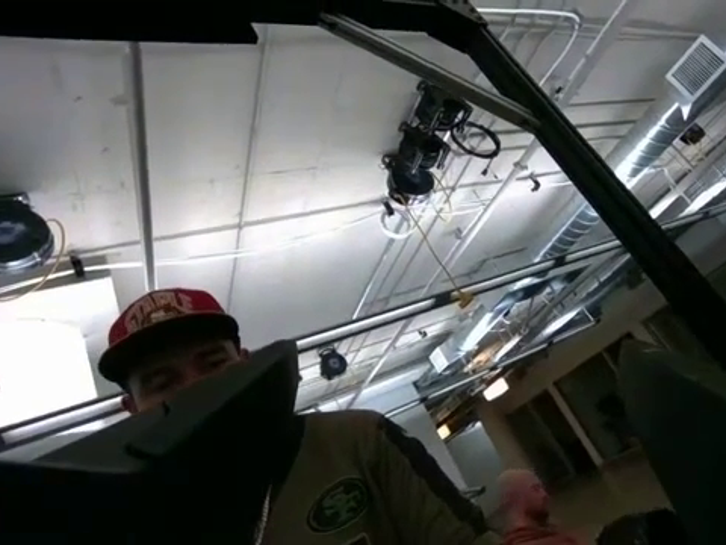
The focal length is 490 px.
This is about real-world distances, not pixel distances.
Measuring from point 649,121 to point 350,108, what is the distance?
2.690 m

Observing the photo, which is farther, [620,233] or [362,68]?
[362,68]

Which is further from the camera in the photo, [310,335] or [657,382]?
[310,335]

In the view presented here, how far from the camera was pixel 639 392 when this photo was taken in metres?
0.092

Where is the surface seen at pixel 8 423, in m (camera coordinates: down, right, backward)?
(0.720, -1.685, -2.473)

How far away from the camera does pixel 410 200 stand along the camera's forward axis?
3099 mm

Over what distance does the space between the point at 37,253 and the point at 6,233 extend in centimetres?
13.5

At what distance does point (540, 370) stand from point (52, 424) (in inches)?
199.37

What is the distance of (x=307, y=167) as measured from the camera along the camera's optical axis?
9.333ft

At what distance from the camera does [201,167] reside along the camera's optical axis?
2540 mm

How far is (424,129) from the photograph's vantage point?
8.962ft

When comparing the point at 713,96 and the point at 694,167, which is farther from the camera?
the point at 694,167

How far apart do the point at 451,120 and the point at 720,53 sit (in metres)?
2.145

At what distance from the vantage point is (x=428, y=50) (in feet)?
8.238

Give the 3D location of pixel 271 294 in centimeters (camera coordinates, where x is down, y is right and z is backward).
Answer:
(16.6, -67.7, -375.6)

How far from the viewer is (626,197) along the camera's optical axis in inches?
21.21

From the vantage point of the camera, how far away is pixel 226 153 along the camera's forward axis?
8.297 ft
